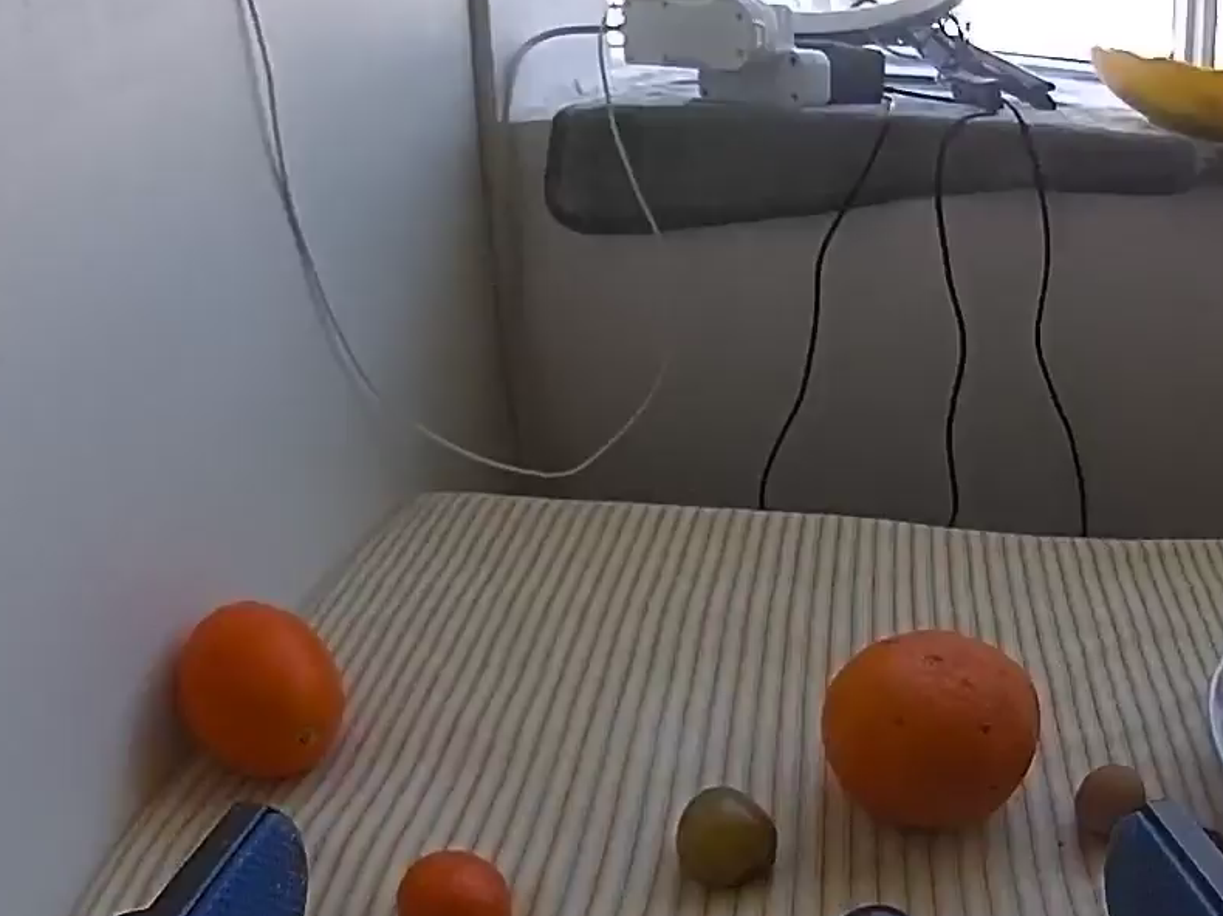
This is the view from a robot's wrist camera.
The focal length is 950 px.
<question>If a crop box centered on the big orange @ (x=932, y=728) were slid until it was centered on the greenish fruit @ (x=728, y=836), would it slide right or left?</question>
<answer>Left.</answer>
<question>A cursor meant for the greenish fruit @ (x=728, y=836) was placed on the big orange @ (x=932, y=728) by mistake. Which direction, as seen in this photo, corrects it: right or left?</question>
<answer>Left.</answer>
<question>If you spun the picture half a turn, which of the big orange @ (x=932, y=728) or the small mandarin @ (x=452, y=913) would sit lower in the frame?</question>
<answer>The big orange.</answer>
